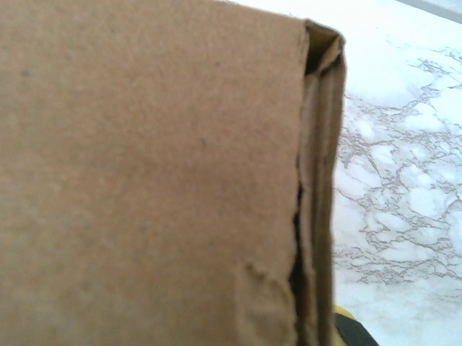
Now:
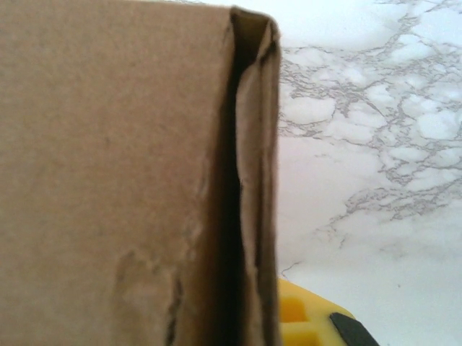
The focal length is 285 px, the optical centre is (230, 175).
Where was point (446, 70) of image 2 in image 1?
[450, 150]
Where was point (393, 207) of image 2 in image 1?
[363, 270]
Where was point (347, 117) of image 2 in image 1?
[347, 168]
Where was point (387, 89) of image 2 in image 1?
[391, 151]
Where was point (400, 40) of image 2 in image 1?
[417, 108]
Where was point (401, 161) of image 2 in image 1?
[383, 227]
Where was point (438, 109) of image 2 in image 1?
[432, 186]
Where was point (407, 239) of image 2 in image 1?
[366, 305]
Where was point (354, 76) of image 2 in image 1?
[364, 129]
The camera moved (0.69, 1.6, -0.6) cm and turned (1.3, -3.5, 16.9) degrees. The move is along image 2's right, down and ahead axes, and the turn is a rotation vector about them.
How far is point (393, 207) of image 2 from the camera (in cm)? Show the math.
In image 1: (363, 270)
Lens distortion: small
Without the rotation = (363, 270) rotated by (-1.3, 3.5, -16.9) degrees = (410, 233)
Shift in y = 233 - 207 = 26 px
Pixels from centre = 233 - 175 = 58 px
Depth = (focal length * move down - pixels from centre * move ahead) / shift = (285 * 1.6 - 58 * (-0.6)) / 26 = (456 - (-34.8)) / 26 = 490.8 / 26 = 18.9 cm
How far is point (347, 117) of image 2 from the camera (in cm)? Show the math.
In image 1: (347, 168)
Lens distortion: small
Without the rotation = (347, 168) rotated by (-1.3, 3.5, -16.9) degrees = (361, 137)
Shift in y = 137 - 117 = 20 px
Pixels from centre = 137 - 175 = -38 px
Depth = (focal length * move down - pixels from centre * move ahead) / shift = (285 * 1.6 - (-38) * (-0.6)) / 20 = (456 - 22.8) / 20 = 433.2 / 20 = 21.7 cm
